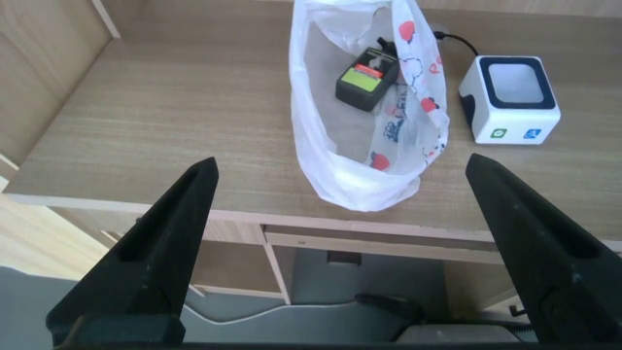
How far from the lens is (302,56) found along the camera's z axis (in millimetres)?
378

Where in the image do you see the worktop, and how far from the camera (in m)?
(146, 126), 0.468 m

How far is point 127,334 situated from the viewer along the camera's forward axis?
6.4 centimetres

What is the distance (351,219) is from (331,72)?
26.2 cm

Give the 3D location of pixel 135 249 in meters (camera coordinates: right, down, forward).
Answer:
(-0.047, 0.018, 0.086)

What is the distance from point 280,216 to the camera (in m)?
0.39

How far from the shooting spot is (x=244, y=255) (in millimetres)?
980

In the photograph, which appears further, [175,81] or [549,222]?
[175,81]

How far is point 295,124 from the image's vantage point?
385mm

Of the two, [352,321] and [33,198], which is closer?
[33,198]

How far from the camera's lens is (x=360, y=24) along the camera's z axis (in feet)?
1.66

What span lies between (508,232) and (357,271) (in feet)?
3.38

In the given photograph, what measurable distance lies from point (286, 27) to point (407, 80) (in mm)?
271

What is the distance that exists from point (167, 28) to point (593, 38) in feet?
2.62

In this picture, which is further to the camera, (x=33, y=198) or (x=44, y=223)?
(x=44, y=223)

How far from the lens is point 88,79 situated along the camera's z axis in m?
0.52

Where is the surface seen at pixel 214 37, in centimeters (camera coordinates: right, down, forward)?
(-17.9, -26.8, 58.8)

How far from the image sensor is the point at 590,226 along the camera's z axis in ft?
1.29
